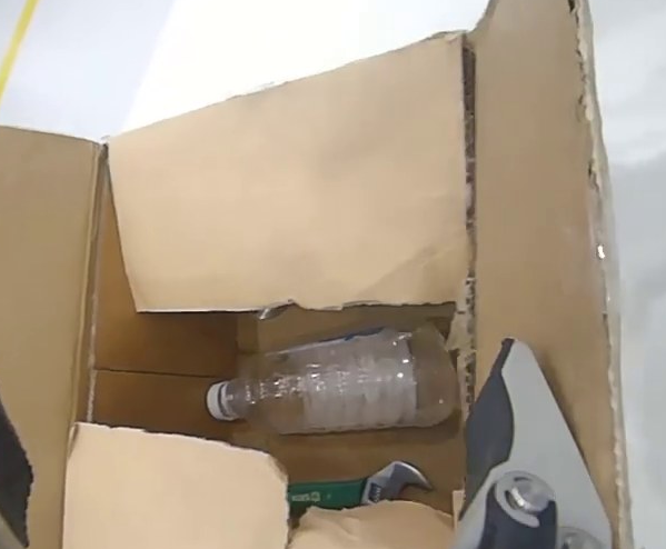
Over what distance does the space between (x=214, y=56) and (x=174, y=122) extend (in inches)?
10.51

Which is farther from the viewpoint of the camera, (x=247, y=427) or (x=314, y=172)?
(x=247, y=427)

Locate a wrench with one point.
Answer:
[369,489]

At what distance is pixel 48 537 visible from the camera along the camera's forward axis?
0.29 metres

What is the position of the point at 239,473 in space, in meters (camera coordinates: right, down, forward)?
(-0.044, 0.096, 0.245)

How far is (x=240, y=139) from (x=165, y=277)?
0.330 feet

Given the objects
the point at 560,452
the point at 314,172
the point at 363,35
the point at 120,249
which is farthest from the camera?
the point at 363,35

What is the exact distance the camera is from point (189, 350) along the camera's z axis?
0.39 meters

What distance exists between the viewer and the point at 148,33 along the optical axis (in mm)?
1626

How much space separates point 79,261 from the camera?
32.0cm

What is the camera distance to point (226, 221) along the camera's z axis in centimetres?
30.2

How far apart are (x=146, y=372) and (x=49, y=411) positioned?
0.07m

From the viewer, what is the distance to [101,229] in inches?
12.99

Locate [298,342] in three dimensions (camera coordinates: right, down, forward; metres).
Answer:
(-0.026, 0.052, 0.408)

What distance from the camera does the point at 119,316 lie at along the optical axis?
337 mm

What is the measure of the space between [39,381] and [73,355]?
2.7 centimetres

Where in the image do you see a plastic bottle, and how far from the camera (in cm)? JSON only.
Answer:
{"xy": [341, 396], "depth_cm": 36.1}

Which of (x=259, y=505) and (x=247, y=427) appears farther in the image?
(x=247, y=427)

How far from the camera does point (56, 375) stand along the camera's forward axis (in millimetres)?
307
